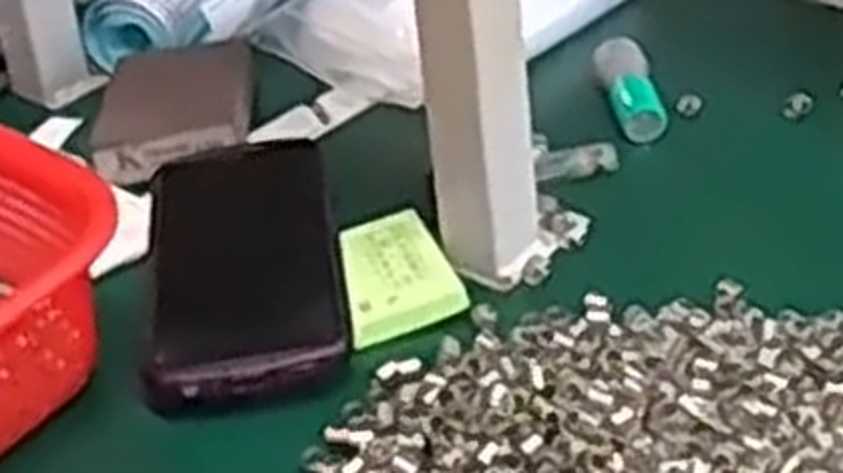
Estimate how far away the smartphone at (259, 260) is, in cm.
63.6
